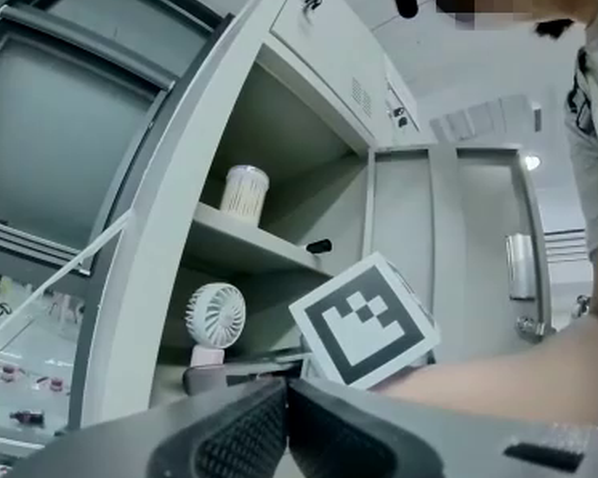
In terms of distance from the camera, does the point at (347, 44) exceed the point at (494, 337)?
Yes.
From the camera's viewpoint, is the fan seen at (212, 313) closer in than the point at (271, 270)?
Yes.
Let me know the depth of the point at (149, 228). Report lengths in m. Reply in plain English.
The point at (149, 228) lies at roughly 0.149 meters from the camera.
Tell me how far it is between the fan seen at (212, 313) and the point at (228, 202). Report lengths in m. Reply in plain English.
The Euclidean distance from the fan seen at (212, 313) to the point at (228, 202) measures 0.146 meters.
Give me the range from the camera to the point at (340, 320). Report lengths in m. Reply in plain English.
The scene depth at the point at (340, 320) is 0.132 meters.
